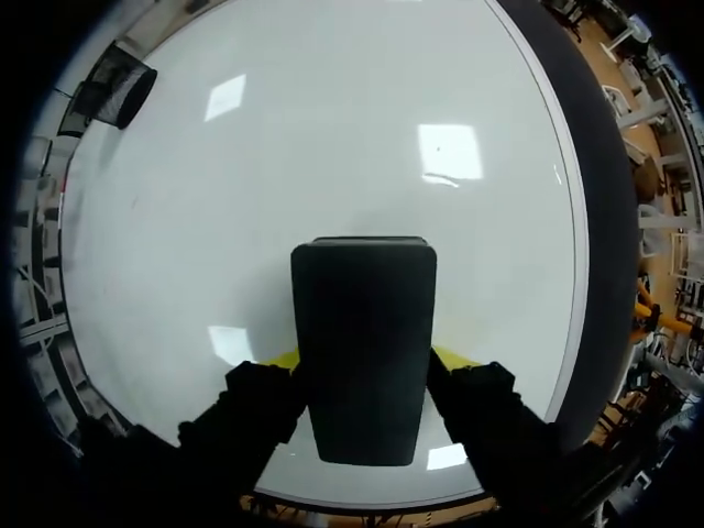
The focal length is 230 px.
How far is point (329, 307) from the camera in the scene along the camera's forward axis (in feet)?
0.244

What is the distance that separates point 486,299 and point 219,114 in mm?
201

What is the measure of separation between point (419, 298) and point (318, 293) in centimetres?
3.3

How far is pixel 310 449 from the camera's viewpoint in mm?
127

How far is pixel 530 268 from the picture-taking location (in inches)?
4.20

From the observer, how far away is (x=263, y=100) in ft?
0.346

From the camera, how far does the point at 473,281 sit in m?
0.109

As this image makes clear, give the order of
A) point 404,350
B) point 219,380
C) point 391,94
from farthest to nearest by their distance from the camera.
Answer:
point 219,380 → point 391,94 → point 404,350

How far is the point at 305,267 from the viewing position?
0.073m

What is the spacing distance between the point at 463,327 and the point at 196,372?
188mm

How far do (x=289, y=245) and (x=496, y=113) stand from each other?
14.1 centimetres

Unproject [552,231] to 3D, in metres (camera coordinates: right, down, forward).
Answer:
(0.111, -0.019, 0.103)

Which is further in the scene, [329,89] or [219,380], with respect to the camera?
[219,380]

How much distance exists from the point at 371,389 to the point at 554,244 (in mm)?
128

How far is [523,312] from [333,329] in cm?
10.7

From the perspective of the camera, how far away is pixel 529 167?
101 mm

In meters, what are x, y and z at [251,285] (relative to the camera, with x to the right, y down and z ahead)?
(-0.063, 0.012, 0.116)

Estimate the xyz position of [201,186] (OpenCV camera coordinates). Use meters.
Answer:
(-0.103, -0.049, 0.113)

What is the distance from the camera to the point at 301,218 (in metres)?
0.111

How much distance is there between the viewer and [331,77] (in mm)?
102

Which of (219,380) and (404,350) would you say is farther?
(219,380)

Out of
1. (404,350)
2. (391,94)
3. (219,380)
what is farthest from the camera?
(219,380)

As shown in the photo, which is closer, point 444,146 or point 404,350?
point 404,350
